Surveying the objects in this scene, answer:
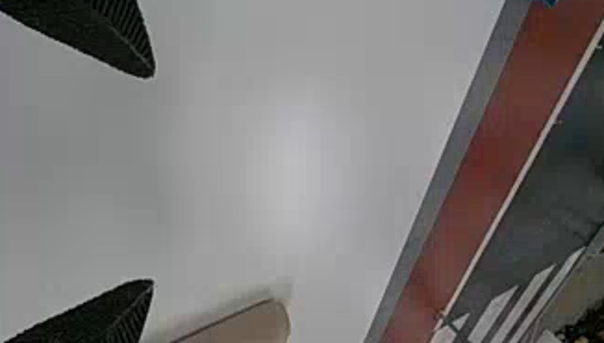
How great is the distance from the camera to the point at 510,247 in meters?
3.57

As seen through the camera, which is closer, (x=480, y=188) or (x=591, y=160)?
(x=480, y=188)

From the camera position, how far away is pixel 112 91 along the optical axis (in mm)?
256

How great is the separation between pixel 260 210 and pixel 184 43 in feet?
0.57

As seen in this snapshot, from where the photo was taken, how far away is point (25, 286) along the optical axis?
0.961 ft

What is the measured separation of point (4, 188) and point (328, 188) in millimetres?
272

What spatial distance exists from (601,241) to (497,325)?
6.994 feet

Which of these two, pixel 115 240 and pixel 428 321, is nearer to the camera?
pixel 115 240

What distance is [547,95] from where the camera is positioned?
2389mm

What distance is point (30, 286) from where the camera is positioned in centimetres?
29.5

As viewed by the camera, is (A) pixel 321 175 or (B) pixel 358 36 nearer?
(B) pixel 358 36

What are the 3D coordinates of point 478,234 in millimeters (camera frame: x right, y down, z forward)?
(1328, 473, 2956)

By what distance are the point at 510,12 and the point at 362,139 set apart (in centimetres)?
175.3

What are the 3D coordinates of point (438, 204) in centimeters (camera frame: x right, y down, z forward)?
(80.5, 19.8, 234.2)

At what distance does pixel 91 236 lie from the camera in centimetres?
30.2

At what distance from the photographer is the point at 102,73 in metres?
0.25

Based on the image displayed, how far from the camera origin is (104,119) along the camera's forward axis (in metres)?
0.26

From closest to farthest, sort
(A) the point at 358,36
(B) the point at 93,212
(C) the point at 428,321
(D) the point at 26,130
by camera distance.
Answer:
(D) the point at 26,130
(B) the point at 93,212
(A) the point at 358,36
(C) the point at 428,321

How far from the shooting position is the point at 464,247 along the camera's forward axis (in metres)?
2.93

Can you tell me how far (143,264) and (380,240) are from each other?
308mm

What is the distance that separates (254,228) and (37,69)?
22.4cm

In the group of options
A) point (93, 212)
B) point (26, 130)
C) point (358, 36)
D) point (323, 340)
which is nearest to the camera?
point (26, 130)

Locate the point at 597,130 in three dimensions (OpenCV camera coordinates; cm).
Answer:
(245.8, -33.9, 324.3)
